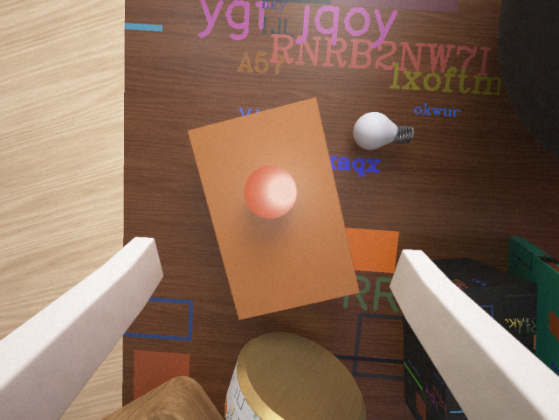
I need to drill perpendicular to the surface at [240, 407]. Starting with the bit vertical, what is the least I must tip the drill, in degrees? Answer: 53
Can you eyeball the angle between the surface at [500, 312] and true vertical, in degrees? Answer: 90
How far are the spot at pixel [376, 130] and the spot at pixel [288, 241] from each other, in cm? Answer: 9.3
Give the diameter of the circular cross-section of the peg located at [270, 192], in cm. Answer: 2.9
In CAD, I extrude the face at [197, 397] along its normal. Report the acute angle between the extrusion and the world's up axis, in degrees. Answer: 90
